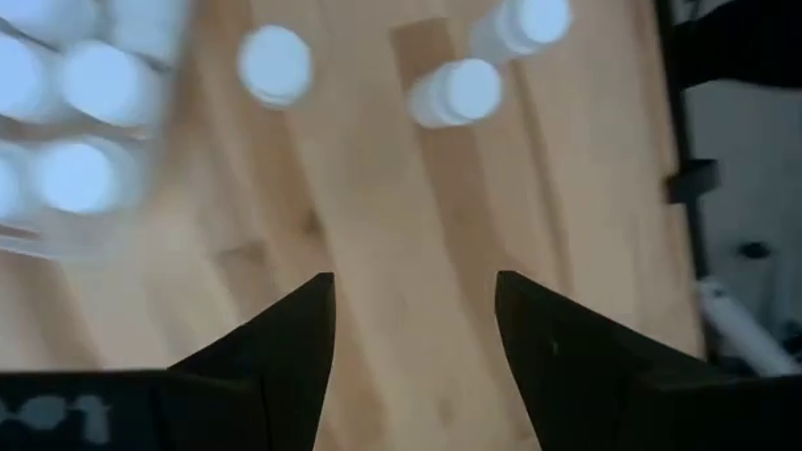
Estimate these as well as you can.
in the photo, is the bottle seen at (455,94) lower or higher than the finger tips higher
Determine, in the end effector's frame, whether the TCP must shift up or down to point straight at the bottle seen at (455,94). up
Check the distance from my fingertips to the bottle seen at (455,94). about 176 mm
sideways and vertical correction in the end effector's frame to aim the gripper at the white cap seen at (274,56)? left by 68 mm and up by 58 mm
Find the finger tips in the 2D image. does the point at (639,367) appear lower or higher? lower
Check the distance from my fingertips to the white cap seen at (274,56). about 173 mm
